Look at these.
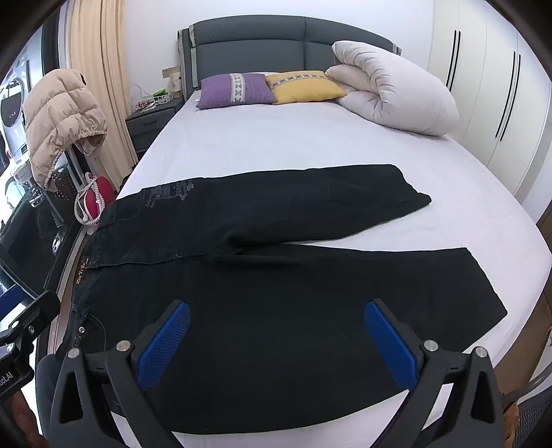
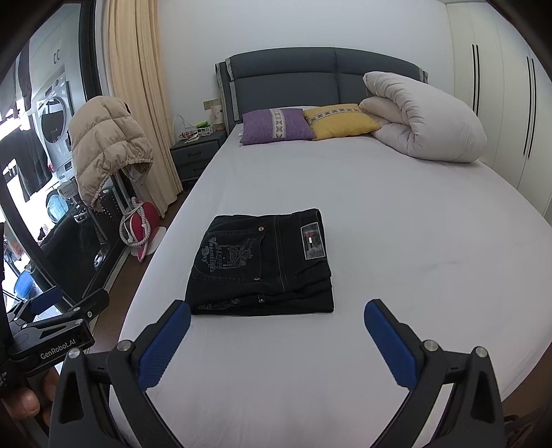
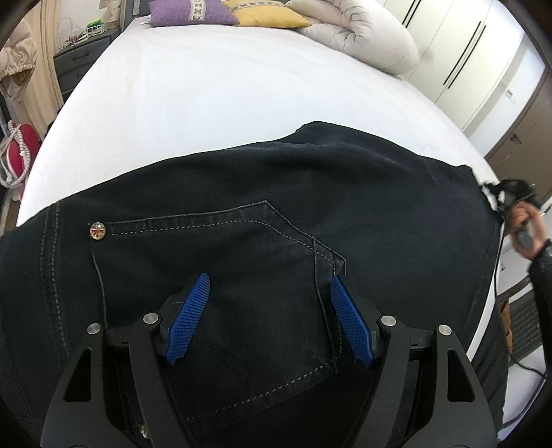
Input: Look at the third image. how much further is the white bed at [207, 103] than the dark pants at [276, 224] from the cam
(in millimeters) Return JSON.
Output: {"estimate_mm": 84}
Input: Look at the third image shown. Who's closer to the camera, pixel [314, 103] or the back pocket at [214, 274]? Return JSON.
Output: {"estimate": "back pocket at [214, 274]"}
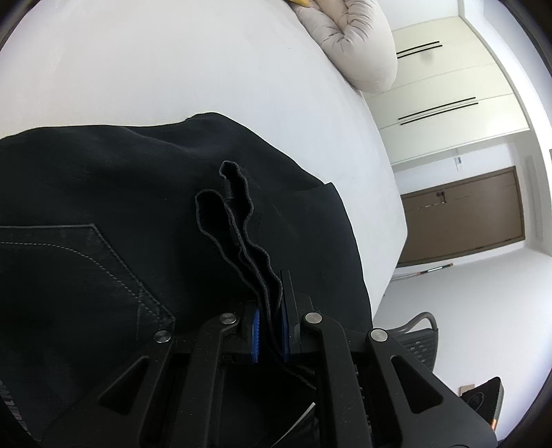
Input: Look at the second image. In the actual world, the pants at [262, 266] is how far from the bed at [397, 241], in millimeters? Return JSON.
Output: {"estimate_mm": 292}
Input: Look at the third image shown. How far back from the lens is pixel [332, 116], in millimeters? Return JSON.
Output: {"estimate_mm": 281}
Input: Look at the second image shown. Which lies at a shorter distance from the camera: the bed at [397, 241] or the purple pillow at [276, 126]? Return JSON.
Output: {"estimate": "bed"}
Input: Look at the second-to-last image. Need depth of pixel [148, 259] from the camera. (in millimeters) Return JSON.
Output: {"estimate_mm": 107}
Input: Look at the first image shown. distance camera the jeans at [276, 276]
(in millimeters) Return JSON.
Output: {"estimate_mm": 288}
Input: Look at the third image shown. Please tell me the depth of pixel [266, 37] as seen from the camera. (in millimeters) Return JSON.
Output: {"estimate_mm": 547}
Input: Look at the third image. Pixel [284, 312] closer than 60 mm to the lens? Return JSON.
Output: {"estimate": false}
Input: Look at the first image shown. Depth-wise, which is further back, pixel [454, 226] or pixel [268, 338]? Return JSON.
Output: {"estimate": "pixel [454, 226]"}
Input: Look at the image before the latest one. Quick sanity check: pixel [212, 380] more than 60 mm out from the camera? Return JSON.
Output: {"estimate": true}
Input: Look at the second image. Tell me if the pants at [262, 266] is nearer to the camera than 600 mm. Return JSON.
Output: {"estimate": true}
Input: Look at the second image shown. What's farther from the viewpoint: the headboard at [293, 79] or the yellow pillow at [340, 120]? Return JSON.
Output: {"estimate": "headboard"}
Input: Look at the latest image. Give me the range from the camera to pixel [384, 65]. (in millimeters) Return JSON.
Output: {"estimate_mm": 772}
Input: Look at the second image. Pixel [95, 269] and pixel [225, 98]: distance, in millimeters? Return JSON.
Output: {"estimate_mm": 1740}
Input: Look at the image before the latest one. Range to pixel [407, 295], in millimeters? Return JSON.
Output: {"estimate_mm": 136}
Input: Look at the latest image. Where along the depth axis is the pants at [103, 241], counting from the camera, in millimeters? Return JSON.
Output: {"estimate_mm": 88}
